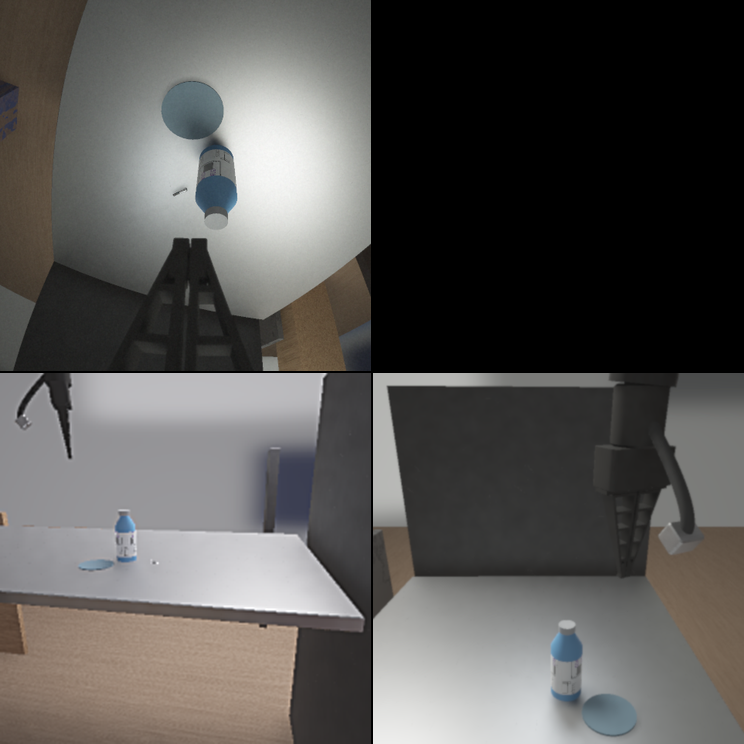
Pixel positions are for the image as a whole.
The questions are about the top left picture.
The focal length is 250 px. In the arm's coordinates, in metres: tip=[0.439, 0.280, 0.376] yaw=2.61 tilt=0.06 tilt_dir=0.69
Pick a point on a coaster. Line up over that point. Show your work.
Coaster: pixel (192, 110)
Going straight down, the gripper lands at: (208, 84)
Gap right in the image ≈ -0.024 m
Gap up in the image ≈ -0.040 m
Image right, in the arm's axes = (cos(yaw), sin(yaw)) = (cos(2.61), sin(2.61)) = (-0.862, 0.507)
Image up, in the arm's axes = (-sin(yaw), cos(yaw)) = (-0.507, -0.862)
Move = gap right × image right + gap up × image up = -0.024 × (-0.862, 0.507) + (-0.040) × (-0.507, -0.862) = (0.041, 0.022) m
Goal = tip + move = (0.439, 0.280) + (0.041, 0.022) = (0.480, 0.302) m
Length of the move = √(0.041² + 0.022²) = 0.047 m
Lined up to begin with (within 0.02 m)? 0.047 ≥ 0.02, so no
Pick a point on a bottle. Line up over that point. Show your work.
Bottle: pixel (216, 186)
Going straight down, the gripper lands at: (208, 84)
Gap right in the image ≈ 0.012 m
Gap up in the image ≈ -0.105 m
Image right, in the arm's axes = (cos(yaw), sin(yaw)) = (cos(2.61), sin(2.61)) = (-0.862, 0.507)
Image up, in the arm's axes = (-sin(yaw), cos(yaw)) = (-0.507, -0.862)
Move = gap right × image right + gap up × image up = 0.012 × (-0.862, 0.507) + (-0.105) × (-0.507, -0.862) = (0.043, 0.097) m
Goal = tip + move = (0.439, 0.280) + (0.043, 0.097) = (0.482, 0.377) m
Length of the move = √(0.043² + 0.097²) = 0.106 m
Lined up to begin with (within 0.02 m)? 0.106 ≥ 0.02, so no
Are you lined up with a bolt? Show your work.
Bolt: pixel (180, 191)
Going straight down, the gripper lands at: (208, 84)
Gap right in the image ≈ -0.054 m
Gap up in the image ≈ -0.198 m
Image right, in the arm's axes = (cos(yaw), sin(yaw)) = (cos(2.61), sin(2.61)) = (-0.862, 0.507)
Image up, in the arm's axes = (-sin(yaw), cos(yaw)) = (-0.507, -0.862)
Move = gap right × image right + gap up × image up = -0.054 × (-0.862, 0.507) + (-0.198) × (-0.507, -0.862) = (0.147, 0.143) m
Goal = tip + move = (0.439, 0.280) + (0.147, 0.143) = (0.586, 0.423) m
Length of the move = √(0.147² + 0.143²) = 0.205 m
Lined up (within 0.02 m)? 0.205 ≥ 0.02, so no
